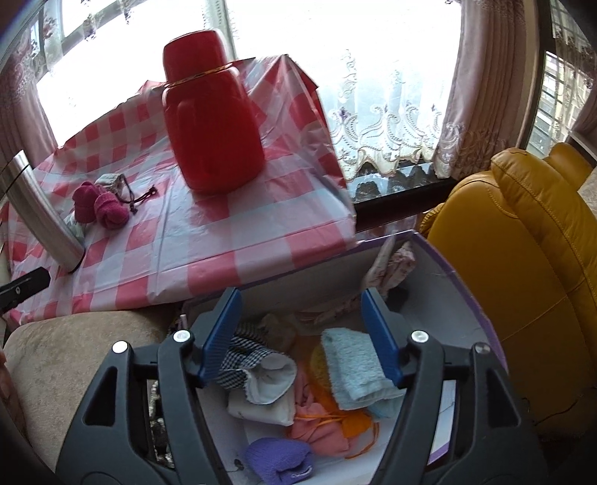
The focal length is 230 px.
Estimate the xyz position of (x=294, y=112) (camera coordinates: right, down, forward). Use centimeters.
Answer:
(-1.2, -18.6, 32.4)

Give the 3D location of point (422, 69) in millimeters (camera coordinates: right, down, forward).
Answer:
(497, -668, 672)

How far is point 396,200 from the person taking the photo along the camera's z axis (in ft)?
3.686

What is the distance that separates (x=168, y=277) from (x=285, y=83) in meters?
0.341

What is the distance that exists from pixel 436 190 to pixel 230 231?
122.2cm

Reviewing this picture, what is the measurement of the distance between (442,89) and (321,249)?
1.066m

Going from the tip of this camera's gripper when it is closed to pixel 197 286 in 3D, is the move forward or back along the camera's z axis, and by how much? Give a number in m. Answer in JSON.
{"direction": "forward", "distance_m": 0.085}

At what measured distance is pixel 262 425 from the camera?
20.9cm

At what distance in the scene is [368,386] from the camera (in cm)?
18.7

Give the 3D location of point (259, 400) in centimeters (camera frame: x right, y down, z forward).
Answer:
(-4.2, 16.6, 17.9)

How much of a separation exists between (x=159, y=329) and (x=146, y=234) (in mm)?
139

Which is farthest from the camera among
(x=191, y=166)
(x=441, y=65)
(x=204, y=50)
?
(x=441, y=65)

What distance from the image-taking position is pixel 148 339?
0.185 meters

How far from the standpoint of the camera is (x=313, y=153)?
30.9cm

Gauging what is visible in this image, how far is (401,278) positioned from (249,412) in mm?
246

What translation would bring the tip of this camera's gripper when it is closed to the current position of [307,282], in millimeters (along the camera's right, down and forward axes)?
(6, 25, 145)

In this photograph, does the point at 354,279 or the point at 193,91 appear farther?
the point at 354,279

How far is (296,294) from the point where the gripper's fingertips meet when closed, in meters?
0.163

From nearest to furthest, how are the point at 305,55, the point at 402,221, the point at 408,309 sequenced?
the point at 408,309 → the point at 305,55 → the point at 402,221

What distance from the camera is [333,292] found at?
29.8 centimetres

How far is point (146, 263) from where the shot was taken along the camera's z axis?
0.777 feet

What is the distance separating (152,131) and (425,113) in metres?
1.145

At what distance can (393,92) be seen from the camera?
0.737 metres

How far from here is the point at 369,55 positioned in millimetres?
608

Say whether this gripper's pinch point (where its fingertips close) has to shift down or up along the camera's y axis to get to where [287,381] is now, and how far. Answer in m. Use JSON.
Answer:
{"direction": "down", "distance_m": 0.122}

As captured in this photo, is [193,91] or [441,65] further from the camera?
[441,65]

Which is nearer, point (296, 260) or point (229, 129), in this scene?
point (296, 260)
